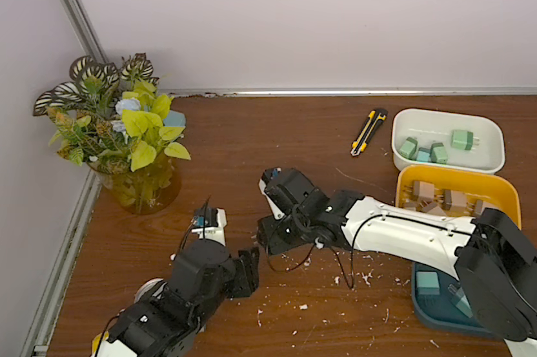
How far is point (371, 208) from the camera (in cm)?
64.2
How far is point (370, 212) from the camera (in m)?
0.634
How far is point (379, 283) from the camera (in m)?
0.908
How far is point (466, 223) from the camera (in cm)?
55.1
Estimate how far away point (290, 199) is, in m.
0.709
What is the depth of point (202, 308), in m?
0.632
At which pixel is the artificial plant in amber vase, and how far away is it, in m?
(128, 129), 0.819 m
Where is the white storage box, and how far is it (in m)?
(441, 139), 1.111 m
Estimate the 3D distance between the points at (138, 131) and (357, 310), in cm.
52.0
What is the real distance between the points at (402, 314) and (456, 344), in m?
0.104
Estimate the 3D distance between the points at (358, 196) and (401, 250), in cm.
11.2
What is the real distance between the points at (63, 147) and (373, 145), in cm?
66.5
